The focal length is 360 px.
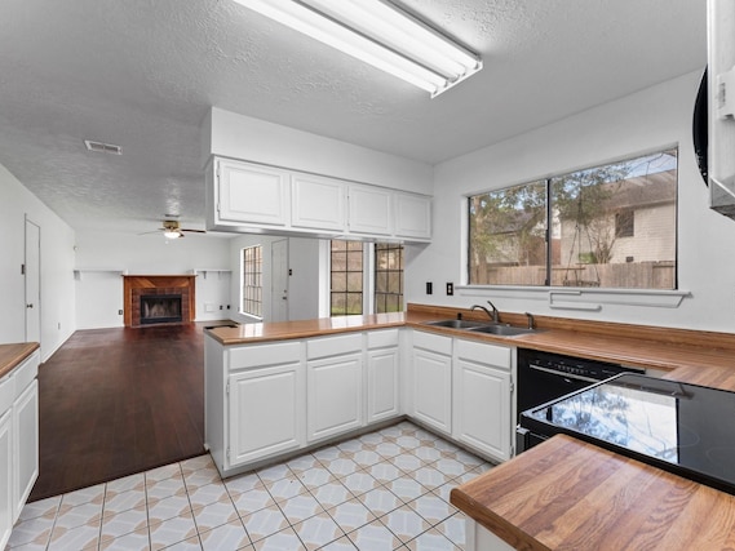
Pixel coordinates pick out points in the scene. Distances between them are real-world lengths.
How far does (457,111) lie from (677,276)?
1.63m

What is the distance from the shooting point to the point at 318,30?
1.50m

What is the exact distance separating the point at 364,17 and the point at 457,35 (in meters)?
0.47

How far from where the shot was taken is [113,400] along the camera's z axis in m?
3.40

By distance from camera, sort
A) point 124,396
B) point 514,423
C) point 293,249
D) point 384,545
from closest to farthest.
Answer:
point 384,545
point 514,423
point 124,396
point 293,249

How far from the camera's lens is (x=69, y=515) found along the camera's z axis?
178 cm

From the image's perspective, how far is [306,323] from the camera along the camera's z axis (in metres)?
2.79

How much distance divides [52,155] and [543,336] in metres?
4.23

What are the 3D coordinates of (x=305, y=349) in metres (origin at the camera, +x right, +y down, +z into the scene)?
(-0.43, 0.50, 2.40)

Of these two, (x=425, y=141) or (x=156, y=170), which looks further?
(x=156, y=170)

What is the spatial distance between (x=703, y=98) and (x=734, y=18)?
0.20 metres

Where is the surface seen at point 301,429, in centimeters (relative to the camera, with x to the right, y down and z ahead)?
(-45, 103, 238)

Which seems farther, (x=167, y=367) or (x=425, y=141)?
(x=167, y=367)

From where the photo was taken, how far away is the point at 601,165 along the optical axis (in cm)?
244

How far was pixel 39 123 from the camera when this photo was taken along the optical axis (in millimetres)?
2390

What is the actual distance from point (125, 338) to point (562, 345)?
7406mm

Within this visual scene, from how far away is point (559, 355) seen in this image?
1.97 meters

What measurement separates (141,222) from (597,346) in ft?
24.2

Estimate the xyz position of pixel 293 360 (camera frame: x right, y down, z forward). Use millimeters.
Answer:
(-493, 564, 2335)

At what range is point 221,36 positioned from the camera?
5.23 ft

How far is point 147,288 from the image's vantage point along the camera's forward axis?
831cm

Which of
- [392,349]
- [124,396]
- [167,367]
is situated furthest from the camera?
[167,367]

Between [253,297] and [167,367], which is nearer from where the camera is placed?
[167,367]
